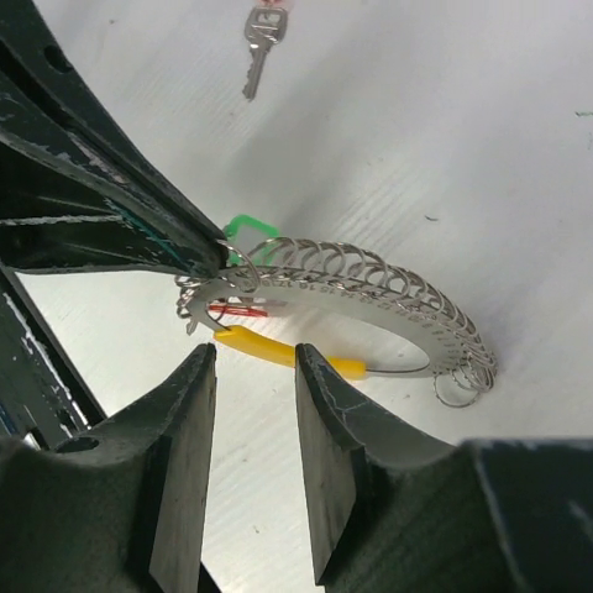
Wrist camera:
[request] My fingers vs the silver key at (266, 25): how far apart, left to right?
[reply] Right 5mm
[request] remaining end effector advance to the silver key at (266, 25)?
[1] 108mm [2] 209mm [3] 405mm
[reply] [2] 209mm
